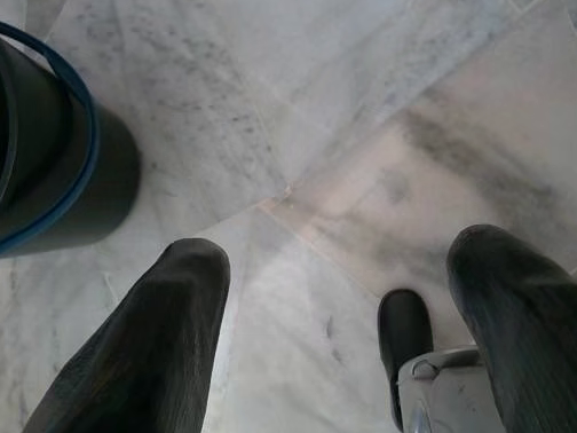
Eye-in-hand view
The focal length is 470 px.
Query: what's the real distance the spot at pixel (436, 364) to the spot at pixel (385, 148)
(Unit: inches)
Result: 14.9 inches
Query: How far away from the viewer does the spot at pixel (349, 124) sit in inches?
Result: 25.5 inches
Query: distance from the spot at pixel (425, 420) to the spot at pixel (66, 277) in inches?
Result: 24.5 inches
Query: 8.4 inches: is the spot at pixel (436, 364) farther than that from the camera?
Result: yes
